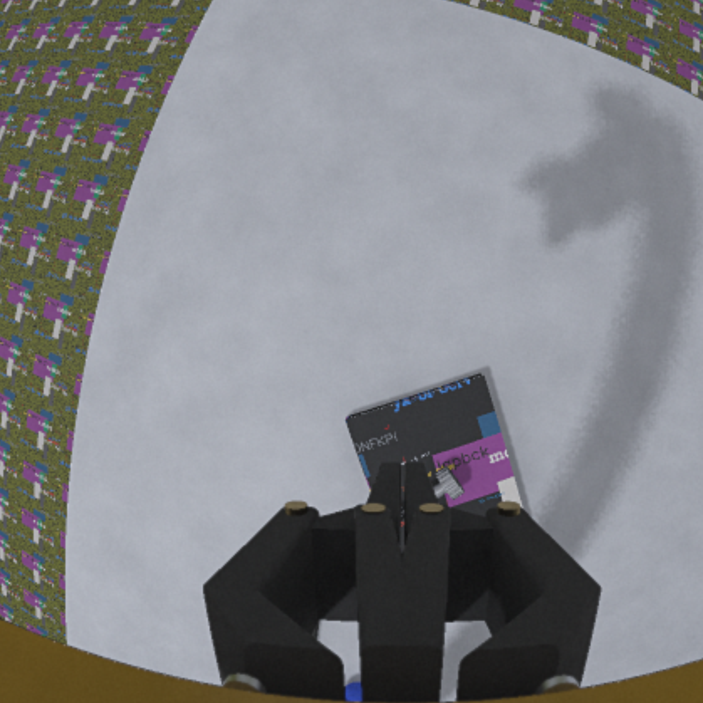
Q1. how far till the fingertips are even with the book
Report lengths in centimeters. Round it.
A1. 28 centimeters.

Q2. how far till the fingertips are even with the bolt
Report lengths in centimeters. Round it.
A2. 25 centimeters.

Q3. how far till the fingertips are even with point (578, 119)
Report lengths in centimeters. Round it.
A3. 30 centimeters.

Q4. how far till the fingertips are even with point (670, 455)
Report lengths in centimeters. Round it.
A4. 30 centimeters.

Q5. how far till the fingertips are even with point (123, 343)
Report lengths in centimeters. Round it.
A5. 29 centimeters.

